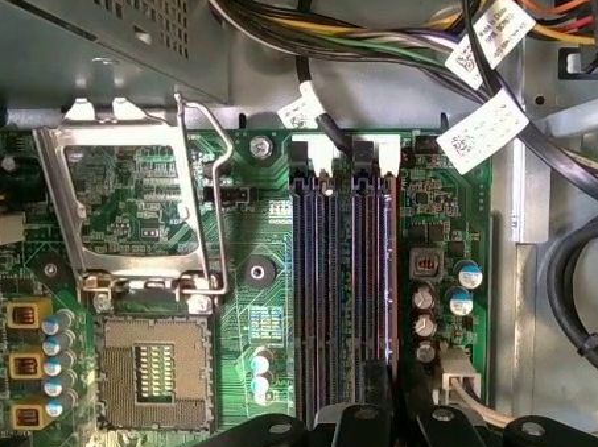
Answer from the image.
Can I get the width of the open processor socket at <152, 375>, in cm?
4.0 cm
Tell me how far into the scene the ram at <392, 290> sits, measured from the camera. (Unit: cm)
16.4 cm
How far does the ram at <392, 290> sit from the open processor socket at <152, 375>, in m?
0.094 m
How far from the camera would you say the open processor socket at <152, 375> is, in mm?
186 mm
